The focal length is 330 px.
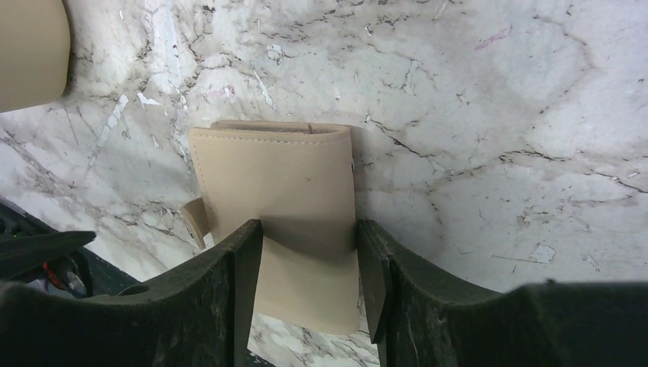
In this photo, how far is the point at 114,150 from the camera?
9.01 inches

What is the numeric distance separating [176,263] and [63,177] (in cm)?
14.0

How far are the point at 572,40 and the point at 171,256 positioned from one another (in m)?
0.26

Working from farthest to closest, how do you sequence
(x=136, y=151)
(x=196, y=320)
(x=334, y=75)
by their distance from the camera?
(x=136, y=151) > (x=334, y=75) > (x=196, y=320)

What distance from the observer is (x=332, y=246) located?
14.6 cm

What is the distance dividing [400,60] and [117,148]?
204mm

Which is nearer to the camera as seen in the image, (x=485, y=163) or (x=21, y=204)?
(x=485, y=163)

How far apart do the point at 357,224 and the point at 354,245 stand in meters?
0.01

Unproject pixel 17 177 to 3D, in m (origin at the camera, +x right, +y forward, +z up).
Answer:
(-0.318, 0.337, 0.009)

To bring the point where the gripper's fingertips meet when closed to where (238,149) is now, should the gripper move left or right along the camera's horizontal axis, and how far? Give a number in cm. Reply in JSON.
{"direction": "left", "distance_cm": 3.0}

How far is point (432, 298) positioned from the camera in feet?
0.20

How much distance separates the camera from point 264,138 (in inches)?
5.24

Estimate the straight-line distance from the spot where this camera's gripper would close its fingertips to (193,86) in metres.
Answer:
0.09

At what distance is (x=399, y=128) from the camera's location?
0.415 feet

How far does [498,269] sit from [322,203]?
7.4cm

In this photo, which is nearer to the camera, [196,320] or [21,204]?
[196,320]

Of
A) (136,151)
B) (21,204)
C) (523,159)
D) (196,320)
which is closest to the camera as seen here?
(196,320)

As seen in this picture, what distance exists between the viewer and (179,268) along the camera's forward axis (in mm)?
91

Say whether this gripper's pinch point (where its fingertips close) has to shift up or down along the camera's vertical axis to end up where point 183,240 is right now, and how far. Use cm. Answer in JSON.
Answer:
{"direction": "down", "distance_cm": 2.0}

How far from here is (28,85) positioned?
7.60 inches

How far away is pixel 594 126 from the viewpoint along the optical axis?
9.8 centimetres

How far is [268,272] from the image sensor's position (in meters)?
0.17

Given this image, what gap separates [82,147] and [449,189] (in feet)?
0.87

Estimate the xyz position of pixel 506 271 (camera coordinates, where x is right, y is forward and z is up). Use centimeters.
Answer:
(7.0, 12.8, -3.3)

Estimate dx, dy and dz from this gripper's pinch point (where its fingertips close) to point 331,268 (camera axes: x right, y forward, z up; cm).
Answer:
(0.9, 0.3, -2.0)

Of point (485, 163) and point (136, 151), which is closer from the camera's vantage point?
point (485, 163)

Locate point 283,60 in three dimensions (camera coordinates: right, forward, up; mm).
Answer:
(-18, 138, 53)
